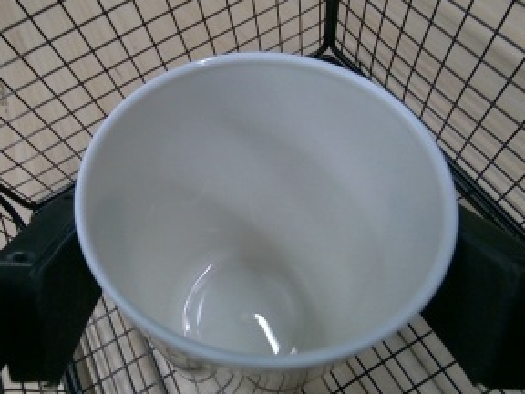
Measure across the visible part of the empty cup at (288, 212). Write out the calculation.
Physical span ≈ 6.3 cm
Endpoints: (75, 212), (456, 212)
Span in pixels = 456 - 75 = 381 px
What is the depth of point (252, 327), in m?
0.135
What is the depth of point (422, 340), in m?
0.161
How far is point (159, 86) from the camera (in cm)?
8.0
